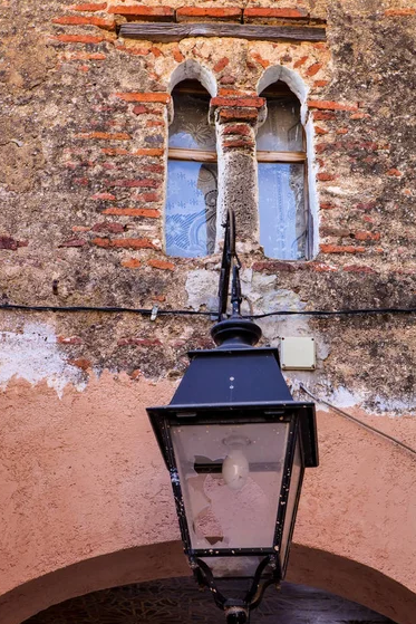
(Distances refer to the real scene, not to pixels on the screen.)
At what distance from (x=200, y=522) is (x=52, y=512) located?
1.07 metres

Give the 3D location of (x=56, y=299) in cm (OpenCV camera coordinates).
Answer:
(-65, -5, 408)

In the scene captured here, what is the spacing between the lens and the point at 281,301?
13.5 feet

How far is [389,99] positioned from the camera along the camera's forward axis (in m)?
4.63

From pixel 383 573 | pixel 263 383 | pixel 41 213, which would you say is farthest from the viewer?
pixel 41 213

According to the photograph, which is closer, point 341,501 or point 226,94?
point 341,501

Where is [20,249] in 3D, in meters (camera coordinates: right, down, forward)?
(-0.82, -0.27, 4.18)

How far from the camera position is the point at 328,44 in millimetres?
4755

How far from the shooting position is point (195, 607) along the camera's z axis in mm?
5415

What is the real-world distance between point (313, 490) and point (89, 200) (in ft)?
5.38

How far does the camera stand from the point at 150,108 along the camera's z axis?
4.53m

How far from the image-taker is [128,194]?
4309mm

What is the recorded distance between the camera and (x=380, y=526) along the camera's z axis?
3654 millimetres

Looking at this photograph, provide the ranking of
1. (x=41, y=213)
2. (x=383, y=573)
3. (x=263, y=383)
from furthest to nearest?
1. (x=41, y=213)
2. (x=383, y=573)
3. (x=263, y=383)

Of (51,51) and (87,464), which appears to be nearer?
(87,464)

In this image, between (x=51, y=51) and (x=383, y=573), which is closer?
(x=383, y=573)

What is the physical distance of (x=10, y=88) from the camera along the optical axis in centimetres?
458

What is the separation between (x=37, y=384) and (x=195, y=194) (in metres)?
1.31

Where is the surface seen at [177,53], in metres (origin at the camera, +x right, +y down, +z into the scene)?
(-0.15, -1.27, 4.66)

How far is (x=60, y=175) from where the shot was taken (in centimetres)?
436

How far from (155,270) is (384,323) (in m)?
1.02

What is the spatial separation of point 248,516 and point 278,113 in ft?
8.78

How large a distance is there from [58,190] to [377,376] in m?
1.65
